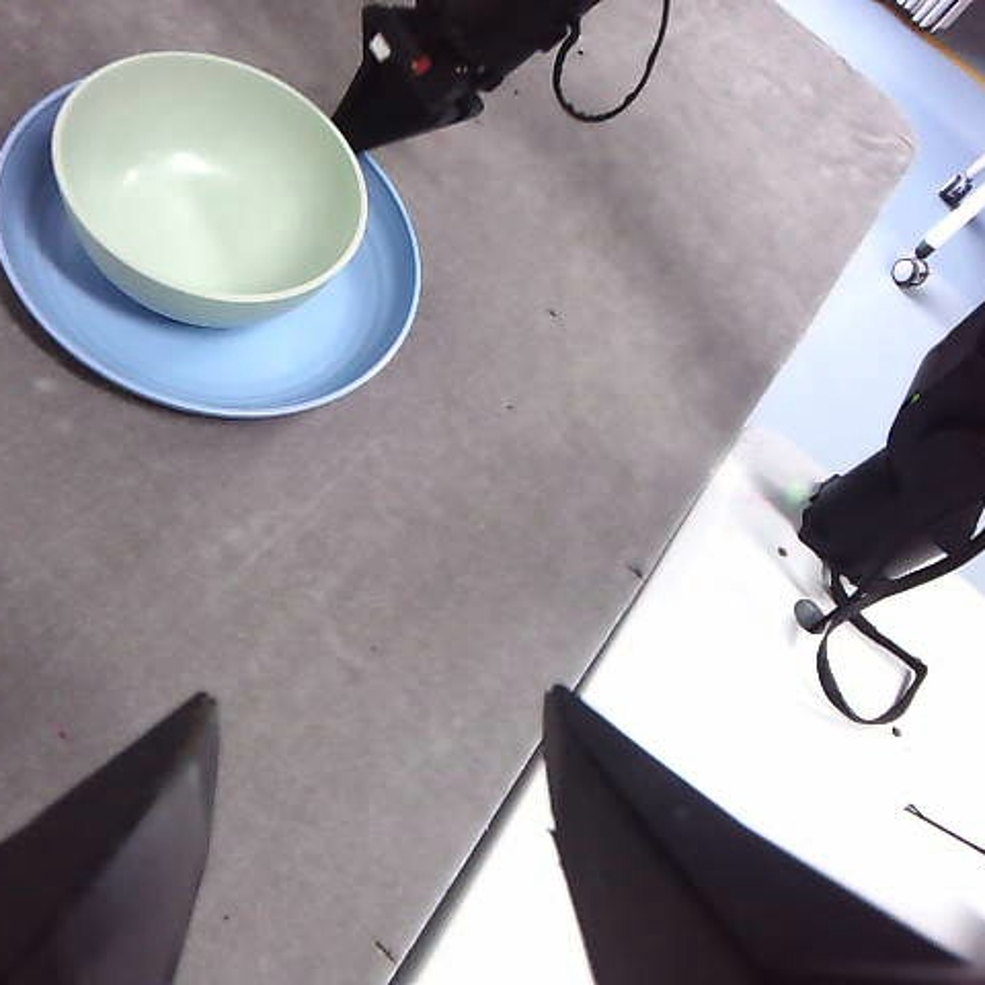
If the camera were level and pointing due north, would the blue plate seen at (298, 360) be toward the west or east?
Answer:
west
If something struck the bowl seen at (212, 189) on its left as seen in the photo, would the bowl seen at (212, 189) move toward the edge or the middle of the frame?
Answer:
the middle
